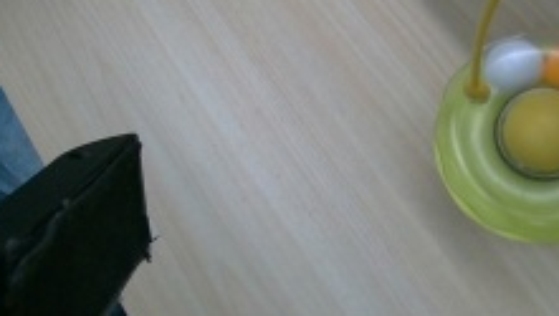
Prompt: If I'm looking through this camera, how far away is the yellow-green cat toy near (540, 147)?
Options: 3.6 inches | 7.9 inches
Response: 7.9 inches

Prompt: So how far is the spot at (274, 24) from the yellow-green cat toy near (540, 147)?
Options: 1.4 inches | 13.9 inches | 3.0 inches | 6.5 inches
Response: 6.5 inches

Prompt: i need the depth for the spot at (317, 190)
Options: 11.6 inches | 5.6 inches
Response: 11.6 inches

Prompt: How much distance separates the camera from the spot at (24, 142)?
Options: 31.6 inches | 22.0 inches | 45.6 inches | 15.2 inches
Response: 15.2 inches

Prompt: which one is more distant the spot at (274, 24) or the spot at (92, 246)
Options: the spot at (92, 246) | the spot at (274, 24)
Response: the spot at (274, 24)

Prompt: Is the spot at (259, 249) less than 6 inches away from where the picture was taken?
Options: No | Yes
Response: No

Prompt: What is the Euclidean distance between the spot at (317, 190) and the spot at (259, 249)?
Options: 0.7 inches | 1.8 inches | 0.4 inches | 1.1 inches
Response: 1.8 inches

